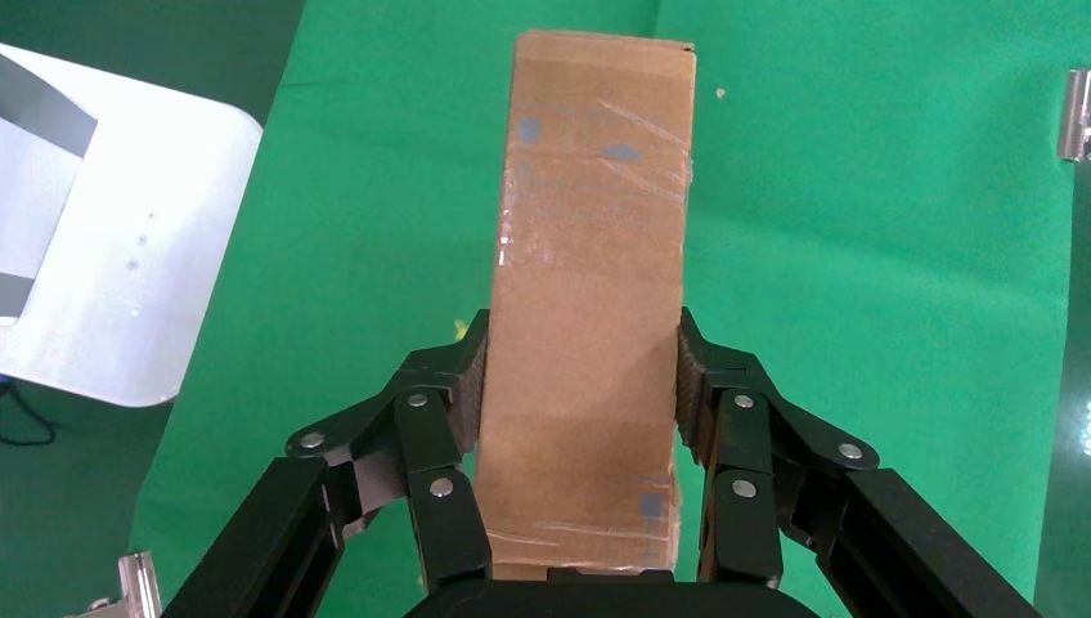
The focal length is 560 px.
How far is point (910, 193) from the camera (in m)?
0.381
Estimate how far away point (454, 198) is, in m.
0.394
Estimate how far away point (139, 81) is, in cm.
42.6
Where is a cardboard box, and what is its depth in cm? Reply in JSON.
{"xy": [578, 489], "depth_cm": 14.1}
